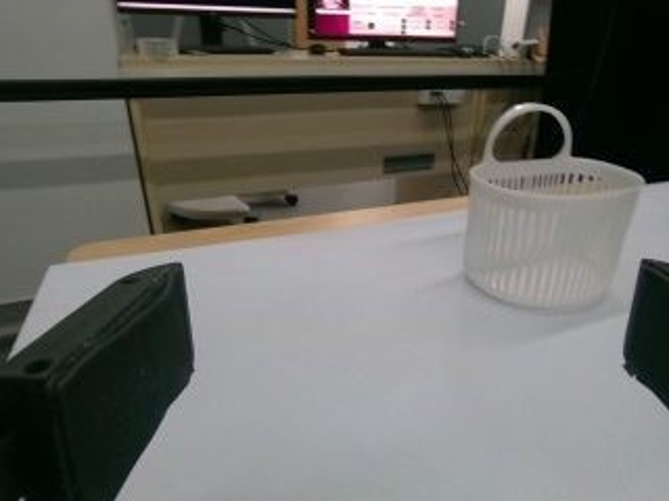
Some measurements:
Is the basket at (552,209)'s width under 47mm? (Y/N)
N
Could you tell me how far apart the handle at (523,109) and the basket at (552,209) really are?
104mm
